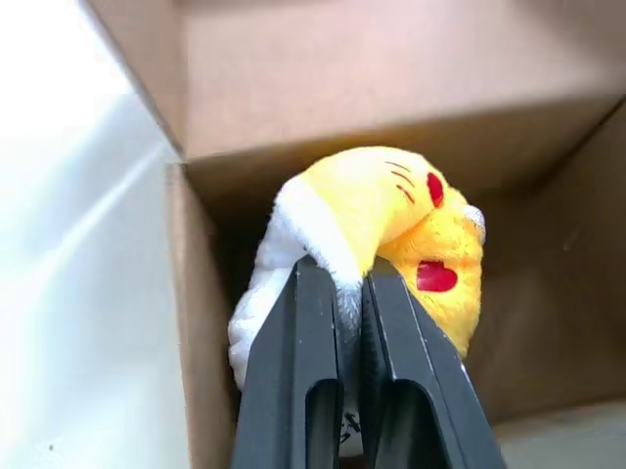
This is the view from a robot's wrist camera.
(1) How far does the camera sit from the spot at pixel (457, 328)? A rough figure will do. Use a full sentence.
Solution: The camera depth at the spot at pixel (457, 328) is 102 mm.
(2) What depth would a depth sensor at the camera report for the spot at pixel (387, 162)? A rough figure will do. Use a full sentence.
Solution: The spot at pixel (387, 162) appears at a camera distance of 102 mm.
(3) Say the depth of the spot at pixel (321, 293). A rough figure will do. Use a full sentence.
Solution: The camera sees the spot at pixel (321, 293) at a depth of 70 mm.
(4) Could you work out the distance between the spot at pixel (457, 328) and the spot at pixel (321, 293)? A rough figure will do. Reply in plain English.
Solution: Straight-line distance, the spot at pixel (457, 328) to the spot at pixel (321, 293): 51 mm.
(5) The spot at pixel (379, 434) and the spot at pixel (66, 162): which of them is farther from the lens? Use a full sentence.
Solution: Of the spot at pixel (379, 434) and the spot at pixel (66, 162), the one with the larger depth is the spot at pixel (66, 162).
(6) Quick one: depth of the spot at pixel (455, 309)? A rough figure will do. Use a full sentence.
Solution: The spot at pixel (455, 309) appears at a camera distance of 103 mm.
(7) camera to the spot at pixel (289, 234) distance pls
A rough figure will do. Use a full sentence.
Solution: The distance from the camera to the spot at pixel (289, 234) comes out to 89 mm.
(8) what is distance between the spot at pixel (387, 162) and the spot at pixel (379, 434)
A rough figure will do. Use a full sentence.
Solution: The estimated distance from the spot at pixel (379, 434) to the spot at pixel (387, 162) is 65 mm.
